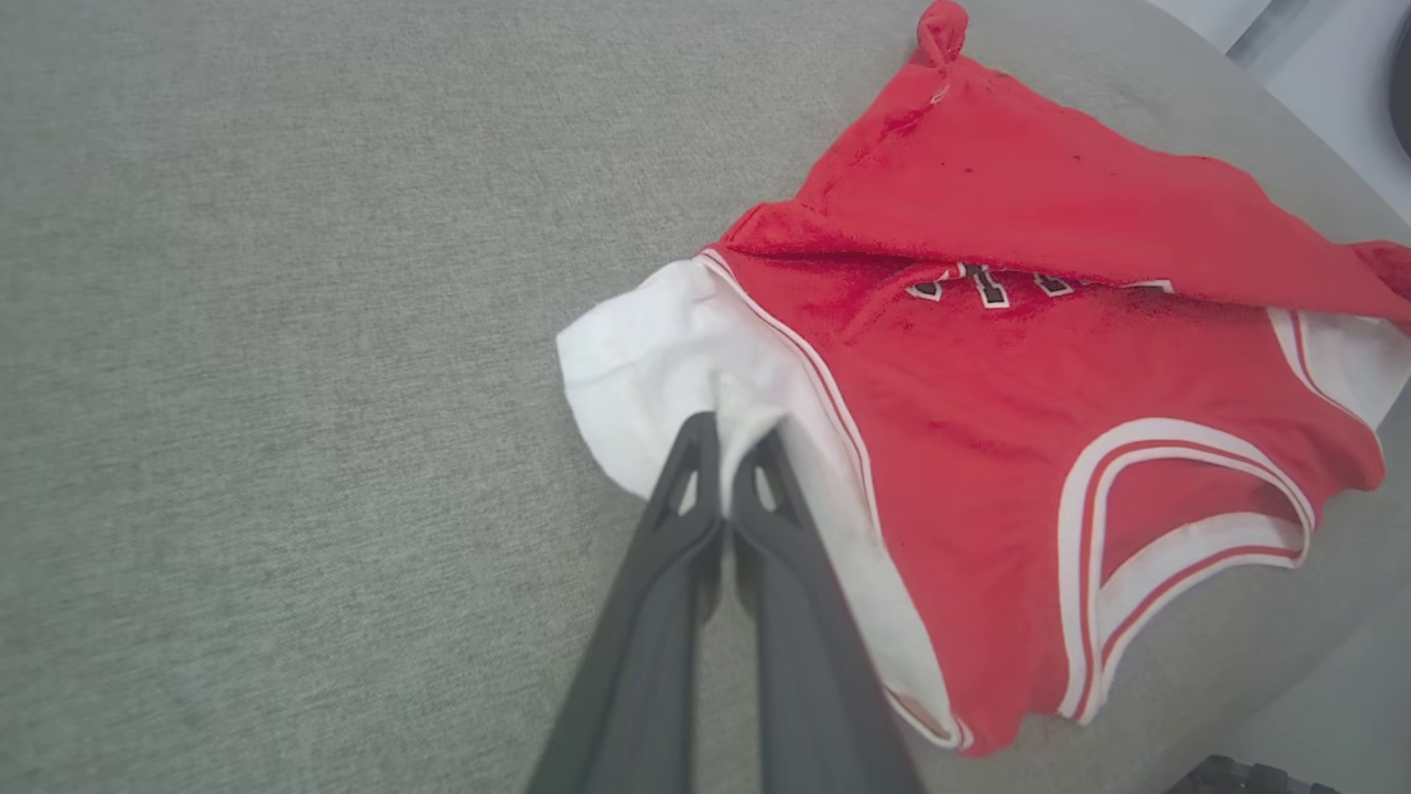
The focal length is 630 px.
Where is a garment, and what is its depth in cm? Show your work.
Position in the image: (1075, 357)
Opposite edges: (829, 150), (1207, 577)
Span in the image = sqrt((1207 - 829)^2 + (577 - 150)^2) = 570 px
Real span ≈ 23.1 cm
Distance from the camera = focal length * real span / span in the image = 630 * 23.1 / 570 = 25.5 cm
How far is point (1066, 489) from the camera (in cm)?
23.0
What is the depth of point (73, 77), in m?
0.22
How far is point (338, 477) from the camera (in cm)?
17.0
